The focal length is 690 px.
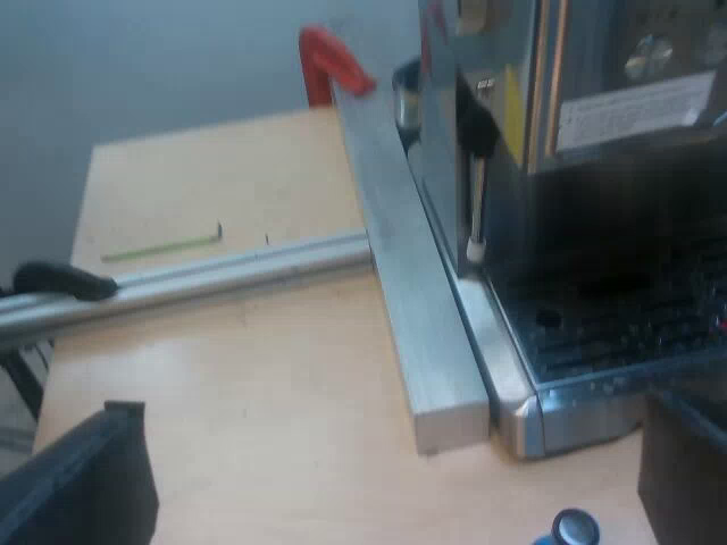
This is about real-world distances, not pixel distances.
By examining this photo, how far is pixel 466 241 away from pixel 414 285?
0.182ft

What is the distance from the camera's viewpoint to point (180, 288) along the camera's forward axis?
0.581m

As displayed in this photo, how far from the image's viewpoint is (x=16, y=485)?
0.089 m

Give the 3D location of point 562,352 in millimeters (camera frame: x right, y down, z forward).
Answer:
(127, 42, 461)

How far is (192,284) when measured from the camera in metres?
0.582

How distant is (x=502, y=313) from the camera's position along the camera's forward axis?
0.490m

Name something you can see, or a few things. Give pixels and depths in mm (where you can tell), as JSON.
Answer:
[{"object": "red clamp", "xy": [329, 63], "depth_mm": 733}, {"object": "tamper", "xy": [574, 528], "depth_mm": 368}, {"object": "espresso machine", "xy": [591, 170]}, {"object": "wooden table", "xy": [250, 386], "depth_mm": 538}]

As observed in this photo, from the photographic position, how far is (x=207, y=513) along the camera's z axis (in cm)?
46.9

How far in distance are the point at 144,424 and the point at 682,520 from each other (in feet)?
1.560

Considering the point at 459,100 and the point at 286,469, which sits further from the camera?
the point at 286,469

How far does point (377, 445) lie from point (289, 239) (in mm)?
237

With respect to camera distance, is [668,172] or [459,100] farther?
[668,172]

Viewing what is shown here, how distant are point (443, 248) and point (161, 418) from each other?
0.254 m

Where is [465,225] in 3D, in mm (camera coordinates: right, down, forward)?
(65, -46, 486)

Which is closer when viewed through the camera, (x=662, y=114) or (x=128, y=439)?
(x=128, y=439)

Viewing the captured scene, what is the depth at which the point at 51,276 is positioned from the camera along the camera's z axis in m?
0.571

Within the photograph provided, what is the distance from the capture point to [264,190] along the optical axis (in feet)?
2.294

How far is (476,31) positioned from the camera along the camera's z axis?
1.165ft
